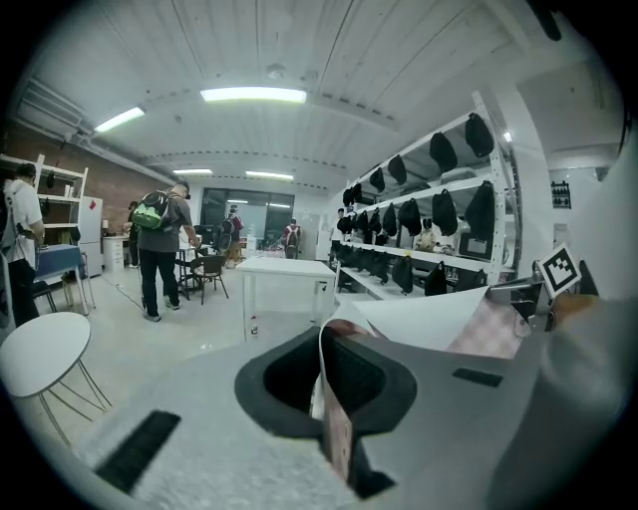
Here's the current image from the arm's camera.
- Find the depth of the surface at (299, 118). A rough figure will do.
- About 1.8 m.
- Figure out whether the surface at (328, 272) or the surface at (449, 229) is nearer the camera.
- the surface at (449, 229)
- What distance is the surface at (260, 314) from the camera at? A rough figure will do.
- I'd estimate 1.7 m.
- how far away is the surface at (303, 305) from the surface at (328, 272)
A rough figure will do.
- Looks like 1.2 m.
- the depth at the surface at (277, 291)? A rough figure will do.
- Approximately 2.3 m.
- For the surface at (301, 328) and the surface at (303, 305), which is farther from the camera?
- The surface at (303, 305) lies farther out.
